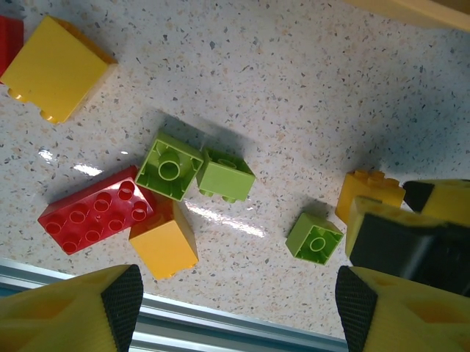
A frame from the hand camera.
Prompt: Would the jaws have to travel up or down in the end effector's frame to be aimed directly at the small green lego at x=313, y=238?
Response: Move down.

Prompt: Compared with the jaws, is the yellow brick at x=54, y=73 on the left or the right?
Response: It's left for the yellow brick at x=54, y=73.

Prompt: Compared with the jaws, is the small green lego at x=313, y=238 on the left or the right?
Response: It's right for the small green lego at x=313, y=238.

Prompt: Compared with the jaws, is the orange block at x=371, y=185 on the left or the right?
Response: It's right for the orange block at x=371, y=185.

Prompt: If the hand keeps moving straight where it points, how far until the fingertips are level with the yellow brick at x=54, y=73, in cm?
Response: Something like 7.2 centimeters.

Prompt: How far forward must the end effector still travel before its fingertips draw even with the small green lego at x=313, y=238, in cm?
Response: 10.8 centimeters along the approach axis.

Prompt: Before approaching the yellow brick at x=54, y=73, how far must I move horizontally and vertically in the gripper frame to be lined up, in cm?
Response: Shift 8.8 centimeters to the left and 5.5 centimeters up.

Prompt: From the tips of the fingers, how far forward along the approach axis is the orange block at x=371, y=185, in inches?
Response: Looks like 4.6 inches.

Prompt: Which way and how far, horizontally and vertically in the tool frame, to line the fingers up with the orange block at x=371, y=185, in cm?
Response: The alignment correction needed for the orange block at x=371, y=185 in the gripper's own frame is 9.6 centimeters to the right and 2.8 centimeters down.

